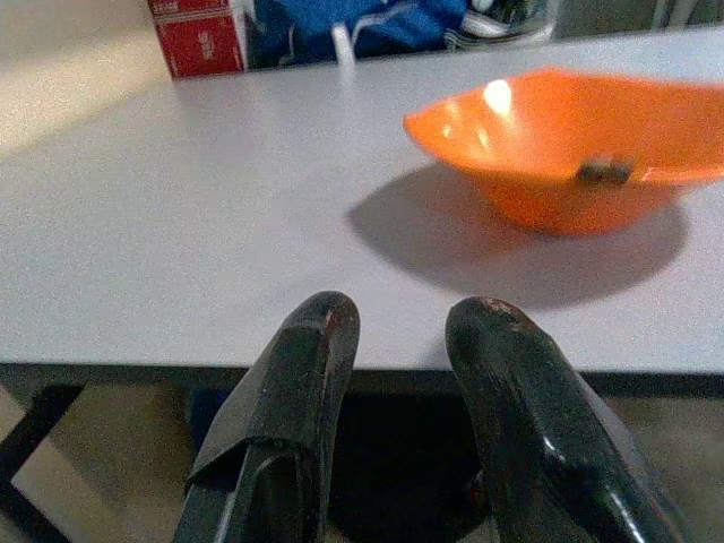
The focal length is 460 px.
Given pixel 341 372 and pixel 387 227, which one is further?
pixel 387 227

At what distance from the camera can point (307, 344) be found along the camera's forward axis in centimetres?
7.3

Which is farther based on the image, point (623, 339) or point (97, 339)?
point (97, 339)

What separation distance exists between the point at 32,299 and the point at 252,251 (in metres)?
0.137

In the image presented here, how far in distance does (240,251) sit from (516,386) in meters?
0.252

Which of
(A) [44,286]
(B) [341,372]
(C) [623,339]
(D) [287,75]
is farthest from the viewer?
(D) [287,75]

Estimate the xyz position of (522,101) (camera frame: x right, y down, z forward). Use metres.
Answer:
(0.117, -0.126, 0.340)

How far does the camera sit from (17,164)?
0.530 m

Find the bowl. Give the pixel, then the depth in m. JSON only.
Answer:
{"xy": [566, 148], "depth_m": 0.331}

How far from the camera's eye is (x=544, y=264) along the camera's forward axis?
0.249 metres

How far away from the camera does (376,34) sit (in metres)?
0.790

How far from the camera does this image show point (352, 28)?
0.778 meters

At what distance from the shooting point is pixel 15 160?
1.787 ft

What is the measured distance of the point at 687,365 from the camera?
184 mm

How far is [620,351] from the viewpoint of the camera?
19.4 centimetres

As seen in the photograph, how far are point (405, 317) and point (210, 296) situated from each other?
0.113m

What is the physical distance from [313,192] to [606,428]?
0.314 meters

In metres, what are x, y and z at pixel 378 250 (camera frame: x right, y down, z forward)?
(0.007, -0.011, 0.279)
